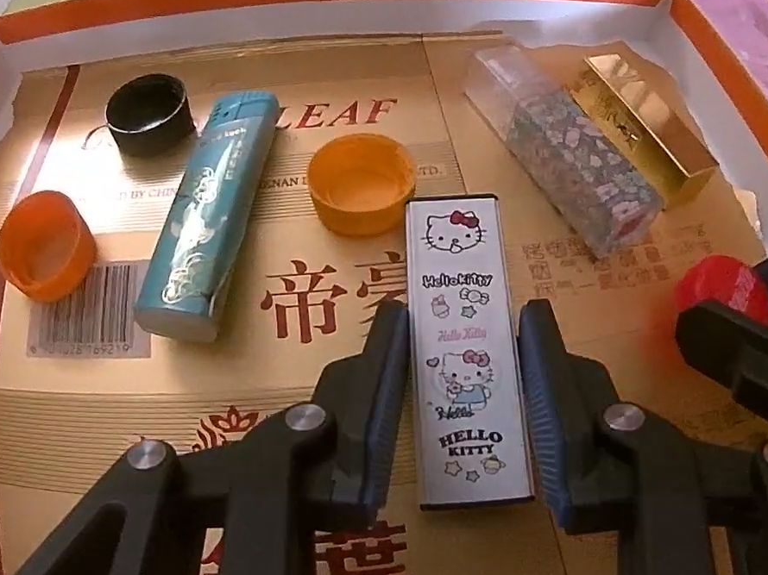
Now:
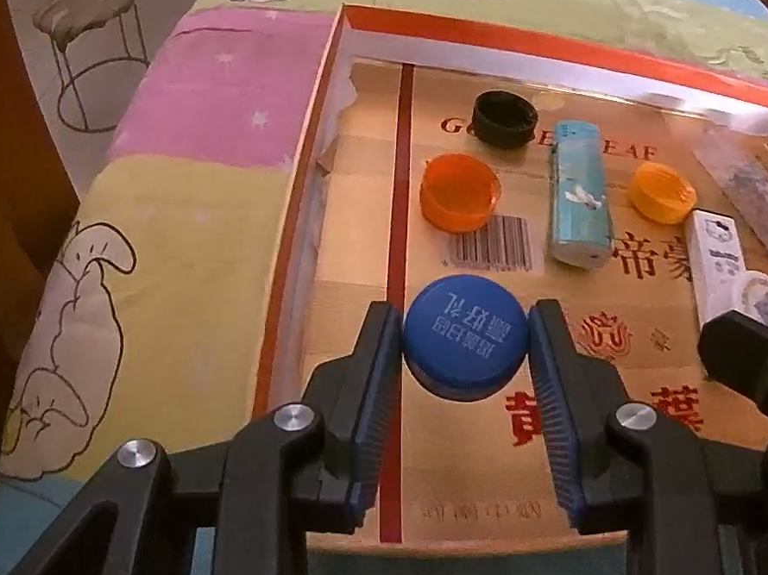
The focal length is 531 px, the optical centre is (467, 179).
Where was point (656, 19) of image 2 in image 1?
out of view
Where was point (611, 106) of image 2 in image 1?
[341, 51]
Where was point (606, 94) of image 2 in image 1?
[338, 36]
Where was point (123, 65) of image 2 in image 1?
hidden
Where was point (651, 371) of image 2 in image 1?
hidden
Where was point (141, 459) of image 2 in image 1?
on the gripper
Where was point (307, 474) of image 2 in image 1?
on the gripper
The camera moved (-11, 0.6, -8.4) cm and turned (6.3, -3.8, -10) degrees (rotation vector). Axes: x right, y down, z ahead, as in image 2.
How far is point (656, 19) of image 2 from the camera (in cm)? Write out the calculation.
In image 1: out of view, so can't triangulate
Estimated depth ≈ 39.2 cm
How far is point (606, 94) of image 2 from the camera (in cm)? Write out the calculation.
In image 1: (338, 36)
Lens distortion: too large to triangulate
Estimated depth ≈ 28.8 cm
